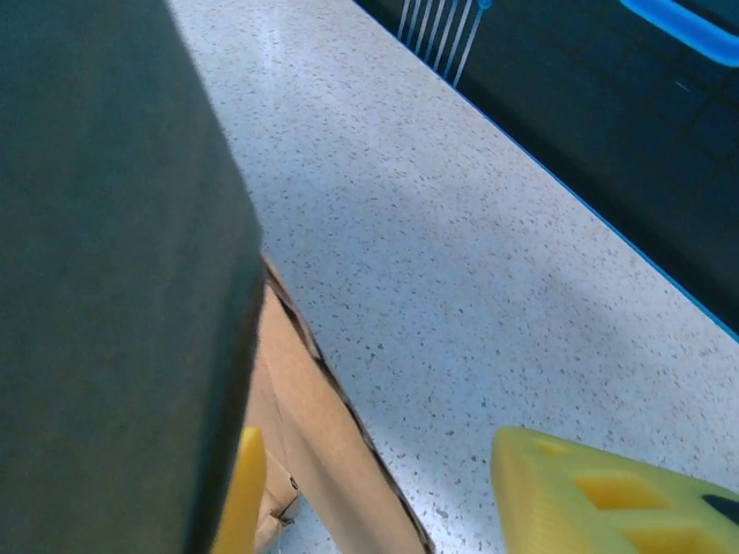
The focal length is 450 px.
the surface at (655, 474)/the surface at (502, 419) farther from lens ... The surface at (502, 419).
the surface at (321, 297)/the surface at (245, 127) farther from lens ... The surface at (245, 127).
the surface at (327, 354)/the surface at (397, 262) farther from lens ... The surface at (397, 262).
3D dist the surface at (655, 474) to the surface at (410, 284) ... 27.7 centimeters.
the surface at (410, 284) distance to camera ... 34.4 centimeters.
